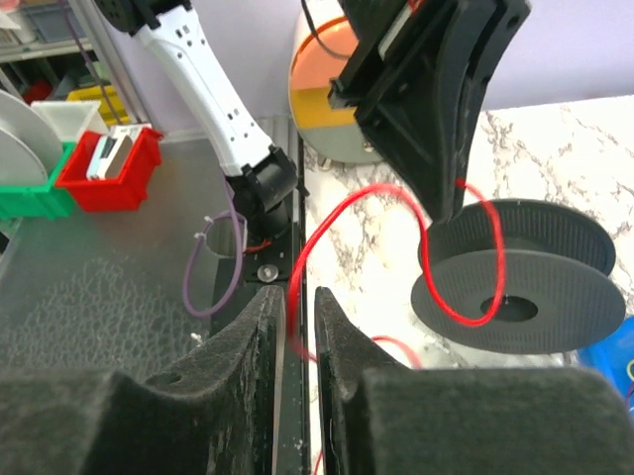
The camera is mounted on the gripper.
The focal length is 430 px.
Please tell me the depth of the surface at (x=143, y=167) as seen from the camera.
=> approx. 29.6 inches
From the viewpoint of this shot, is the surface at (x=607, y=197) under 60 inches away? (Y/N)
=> Y
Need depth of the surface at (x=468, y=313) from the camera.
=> approx. 18.2 inches
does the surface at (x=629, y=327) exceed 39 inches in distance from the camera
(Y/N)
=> N
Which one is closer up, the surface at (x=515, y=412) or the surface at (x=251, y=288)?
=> the surface at (x=515, y=412)
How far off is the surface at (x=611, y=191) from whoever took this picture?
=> approx. 25.6 inches
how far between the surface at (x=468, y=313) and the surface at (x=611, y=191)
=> approx. 14.8 inches
